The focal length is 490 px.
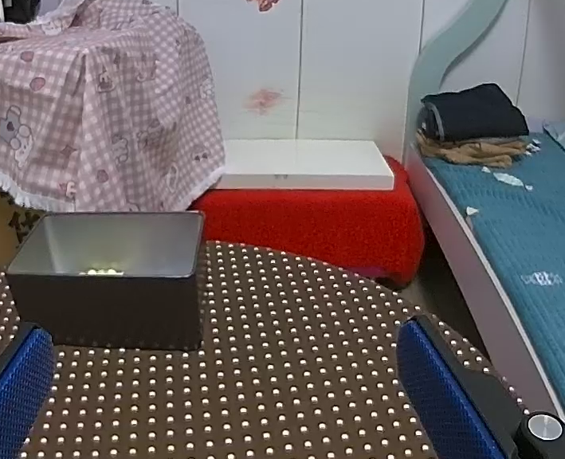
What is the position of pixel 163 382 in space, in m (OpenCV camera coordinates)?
(-0.081, 0.108, 0.329)

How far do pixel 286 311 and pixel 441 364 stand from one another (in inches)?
12.30

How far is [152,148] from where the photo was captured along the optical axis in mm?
1120

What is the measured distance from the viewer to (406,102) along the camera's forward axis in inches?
64.49

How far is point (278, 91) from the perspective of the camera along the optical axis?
5.306 ft

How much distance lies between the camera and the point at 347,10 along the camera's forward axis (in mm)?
1482

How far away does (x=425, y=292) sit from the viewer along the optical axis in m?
1.584

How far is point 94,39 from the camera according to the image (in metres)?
0.918

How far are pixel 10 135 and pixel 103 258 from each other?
0.694 metres

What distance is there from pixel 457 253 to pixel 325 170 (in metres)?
0.473

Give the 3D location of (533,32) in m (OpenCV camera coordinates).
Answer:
(0.914, -0.674, 1.490)

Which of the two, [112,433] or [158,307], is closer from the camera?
[112,433]

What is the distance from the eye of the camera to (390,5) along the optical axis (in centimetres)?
147.2

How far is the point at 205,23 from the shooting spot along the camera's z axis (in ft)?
4.898

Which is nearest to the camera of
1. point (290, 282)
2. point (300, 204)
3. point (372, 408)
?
point (372, 408)

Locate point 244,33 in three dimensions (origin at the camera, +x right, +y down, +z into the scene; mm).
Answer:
(-114, -638, 1514)

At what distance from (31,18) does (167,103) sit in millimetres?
579

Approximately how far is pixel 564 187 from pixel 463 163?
0.331 meters

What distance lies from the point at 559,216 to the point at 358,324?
102.3 cm

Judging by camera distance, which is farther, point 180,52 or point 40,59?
point 180,52

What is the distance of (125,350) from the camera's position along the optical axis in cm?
35.6

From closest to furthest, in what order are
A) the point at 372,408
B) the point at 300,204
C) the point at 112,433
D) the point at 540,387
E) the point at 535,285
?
the point at 112,433
the point at 372,408
the point at 540,387
the point at 535,285
the point at 300,204

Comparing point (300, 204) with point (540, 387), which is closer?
point (540, 387)
